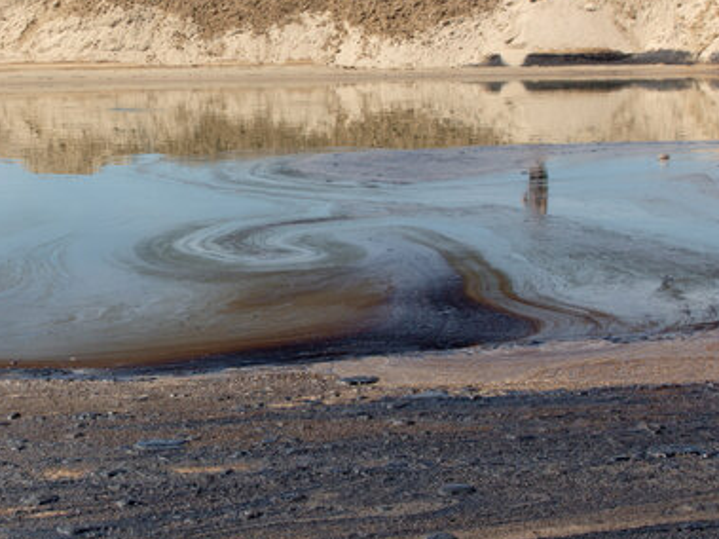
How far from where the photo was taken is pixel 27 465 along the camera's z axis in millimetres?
3623

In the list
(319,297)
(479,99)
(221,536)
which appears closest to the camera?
(221,536)

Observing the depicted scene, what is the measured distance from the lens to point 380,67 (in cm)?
3267

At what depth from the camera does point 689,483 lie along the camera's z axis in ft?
12.0

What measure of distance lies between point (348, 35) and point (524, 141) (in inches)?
877

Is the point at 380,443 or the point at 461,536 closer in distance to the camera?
the point at 461,536

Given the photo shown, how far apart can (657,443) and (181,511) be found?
1641mm

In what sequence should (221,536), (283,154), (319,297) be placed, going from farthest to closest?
(283,154) → (319,297) → (221,536)

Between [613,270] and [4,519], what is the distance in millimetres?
4564

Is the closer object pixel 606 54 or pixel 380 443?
pixel 380 443

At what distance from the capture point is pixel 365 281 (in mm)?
6627

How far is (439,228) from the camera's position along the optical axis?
8.15m

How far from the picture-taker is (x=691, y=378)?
489 centimetres

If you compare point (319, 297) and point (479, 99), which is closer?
point (319, 297)

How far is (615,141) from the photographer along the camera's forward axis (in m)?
13.8

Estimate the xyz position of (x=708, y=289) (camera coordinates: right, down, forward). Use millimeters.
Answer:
(1861, 102, 6564)

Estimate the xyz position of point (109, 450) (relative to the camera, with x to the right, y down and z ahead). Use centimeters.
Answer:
(-82, 60, 380)

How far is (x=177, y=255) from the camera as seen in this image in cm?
721

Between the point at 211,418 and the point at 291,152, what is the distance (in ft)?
28.4

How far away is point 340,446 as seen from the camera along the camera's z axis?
392 centimetres

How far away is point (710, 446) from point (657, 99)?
1766 centimetres

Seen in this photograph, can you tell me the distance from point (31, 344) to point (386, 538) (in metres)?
2.68

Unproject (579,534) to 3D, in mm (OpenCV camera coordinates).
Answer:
(583, 710, 3259)
